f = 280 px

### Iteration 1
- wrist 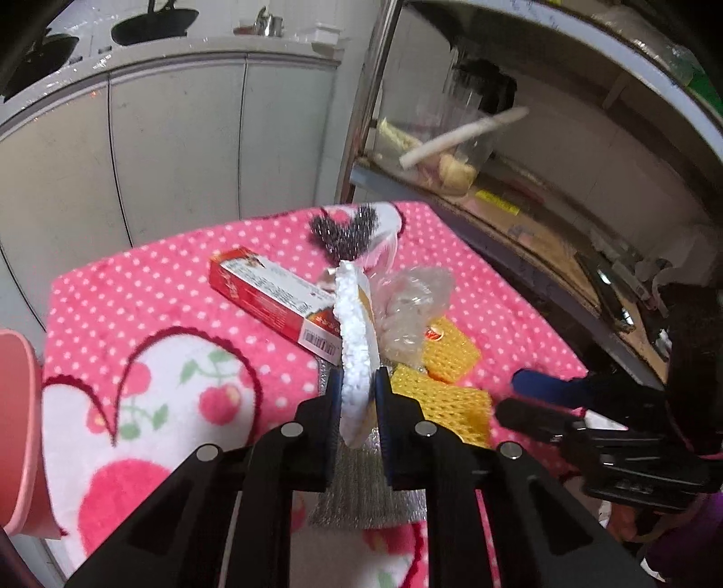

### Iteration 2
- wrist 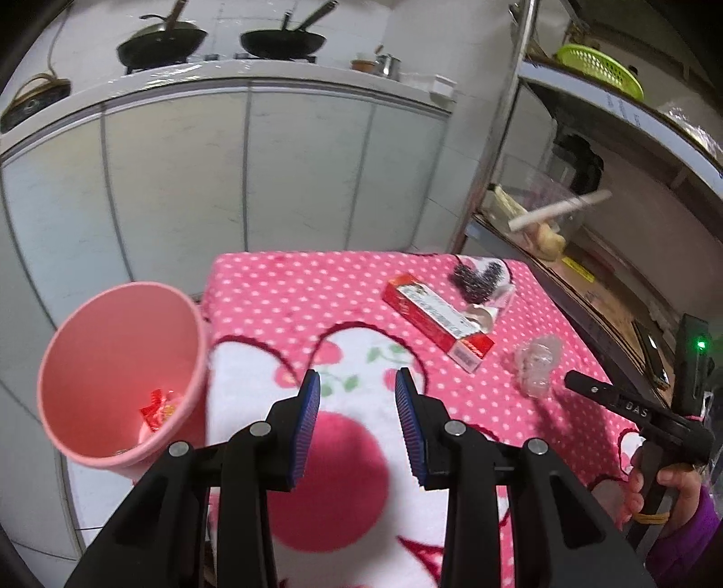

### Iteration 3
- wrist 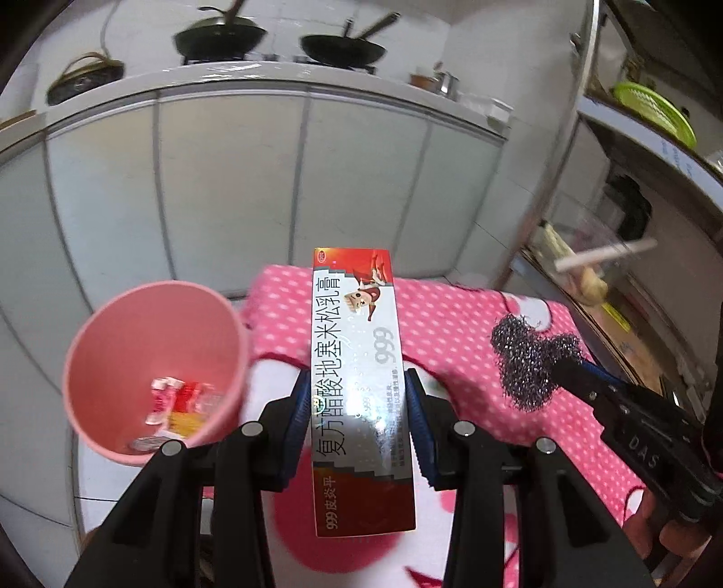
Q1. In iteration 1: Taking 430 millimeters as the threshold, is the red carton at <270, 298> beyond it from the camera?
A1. no

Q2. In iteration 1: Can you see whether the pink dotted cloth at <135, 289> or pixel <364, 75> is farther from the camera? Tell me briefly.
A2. Pixel <364, 75> lies farther out.

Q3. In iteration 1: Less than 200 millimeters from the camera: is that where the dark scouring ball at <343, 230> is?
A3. no

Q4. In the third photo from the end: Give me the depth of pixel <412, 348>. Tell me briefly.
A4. It's roughly 184 millimeters from the lens.

